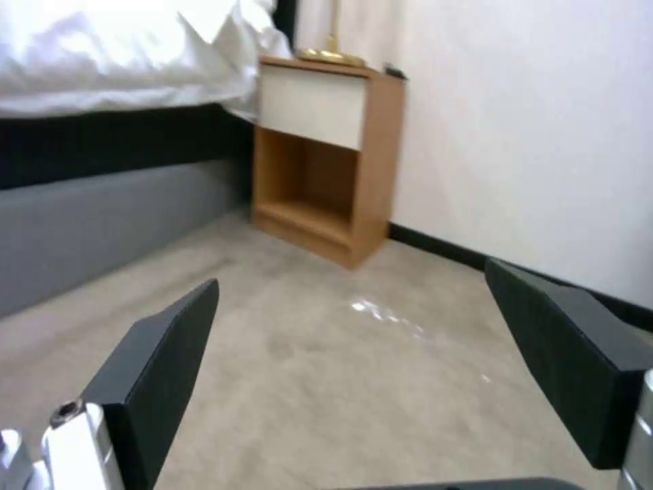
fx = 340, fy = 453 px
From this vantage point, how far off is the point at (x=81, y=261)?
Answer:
76.2 cm
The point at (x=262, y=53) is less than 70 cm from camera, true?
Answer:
Nope
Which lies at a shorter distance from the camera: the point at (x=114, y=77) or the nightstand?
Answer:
The point at (x=114, y=77)
